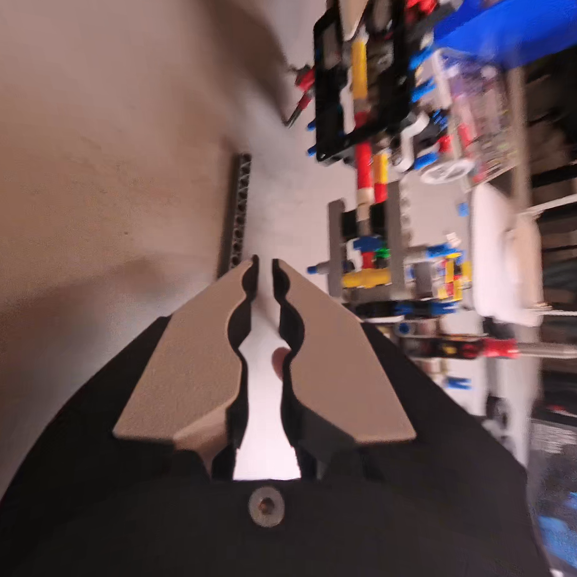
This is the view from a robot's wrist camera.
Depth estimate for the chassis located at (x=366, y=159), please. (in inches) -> Looks like 6 in.
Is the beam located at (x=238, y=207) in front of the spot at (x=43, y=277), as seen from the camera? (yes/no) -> no
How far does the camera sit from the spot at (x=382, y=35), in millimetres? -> I'd estimate 157 mm.
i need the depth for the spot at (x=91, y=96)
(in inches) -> About 6 in from the camera.
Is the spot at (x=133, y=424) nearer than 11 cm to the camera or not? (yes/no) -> yes
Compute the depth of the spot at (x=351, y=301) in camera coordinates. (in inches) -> Looks like 6 in.
